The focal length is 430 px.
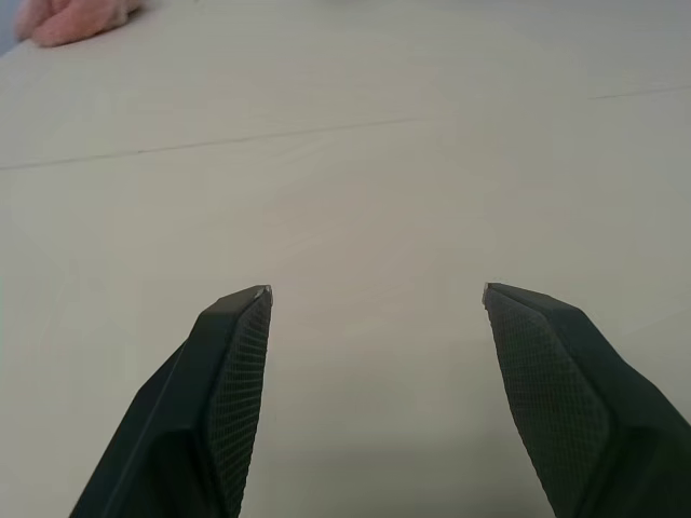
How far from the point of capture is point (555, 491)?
0.232 feet

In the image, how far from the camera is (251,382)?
0.08 meters

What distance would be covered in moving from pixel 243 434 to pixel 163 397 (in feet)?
0.06

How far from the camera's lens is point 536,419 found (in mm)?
77

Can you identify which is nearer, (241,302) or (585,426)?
(585,426)

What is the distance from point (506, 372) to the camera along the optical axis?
92 mm

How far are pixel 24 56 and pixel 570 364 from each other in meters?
0.57

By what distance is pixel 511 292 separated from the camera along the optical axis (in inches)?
3.51

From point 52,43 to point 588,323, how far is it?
0.59 m

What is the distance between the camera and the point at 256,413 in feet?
0.27

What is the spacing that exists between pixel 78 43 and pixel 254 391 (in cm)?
52.6

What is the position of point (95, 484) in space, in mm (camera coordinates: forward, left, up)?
(56, 34, -30)

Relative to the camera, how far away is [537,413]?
76 mm

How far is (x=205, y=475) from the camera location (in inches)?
2.39

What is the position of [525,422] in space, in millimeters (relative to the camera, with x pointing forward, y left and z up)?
(82, -35, -32)

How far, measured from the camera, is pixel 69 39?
45.9 centimetres

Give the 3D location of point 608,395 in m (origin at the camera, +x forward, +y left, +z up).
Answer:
(0.060, -0.037, -0.019)

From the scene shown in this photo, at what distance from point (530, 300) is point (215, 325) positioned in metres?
0.06

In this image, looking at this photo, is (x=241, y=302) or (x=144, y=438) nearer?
(x=144, y=438)
